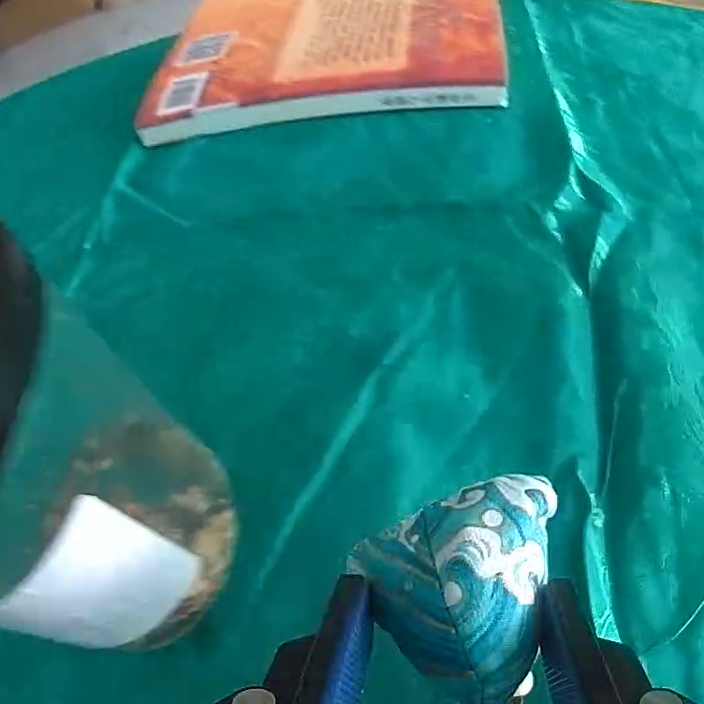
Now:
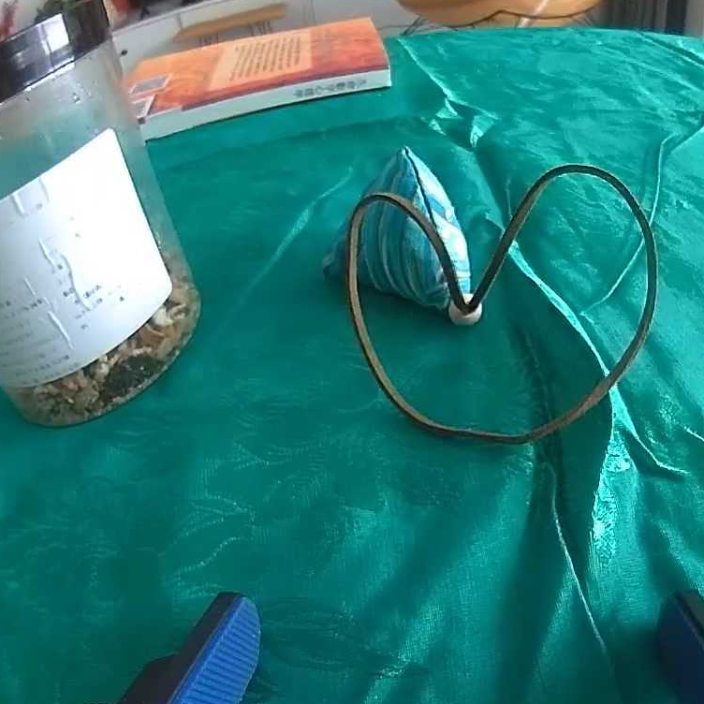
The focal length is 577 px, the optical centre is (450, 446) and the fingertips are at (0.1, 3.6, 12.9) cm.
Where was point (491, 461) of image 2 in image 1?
out of view
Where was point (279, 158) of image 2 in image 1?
[349, 244]
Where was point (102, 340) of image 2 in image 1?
[135, 626]
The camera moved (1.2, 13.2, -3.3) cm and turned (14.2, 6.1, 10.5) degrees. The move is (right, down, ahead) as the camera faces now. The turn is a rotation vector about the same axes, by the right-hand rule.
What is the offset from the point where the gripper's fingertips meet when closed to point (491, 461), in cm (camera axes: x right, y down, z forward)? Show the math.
In image 1: out of view, so can't triangulate
Depth by eye: about 14.2 cm
Right of the camera = (x - centre x) * depth / focal length = (491 - 450) * 14.2 / 577 = 1.0 cm
Down from the camera = (y - centre y) * depth / focal length = (461 - 446) * 14.2 / 577 = 0.4 cm
Offset = (right, down, depth) - fingertips = (1.0, 0.4, 14.2) - (0.1, 3.6, 12.9) = (0.9, -3.2, 1.3) cm
Between the fingers? no
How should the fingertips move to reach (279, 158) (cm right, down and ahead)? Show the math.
In image 1: (349, 244)
Lens distortion: too large to triangulate
Depth by eye: about 26.1 cm
Right of the camera: about -8.8 cm
Down from the camera: about -14.8 cm
Offset = (right, down, depth) - fingertips = (-8.8, -14.8, 26.1) - (0.1, 3.6, 12.9) = (-8.9, -18.4, 13.2) cm
Between the fingers? no
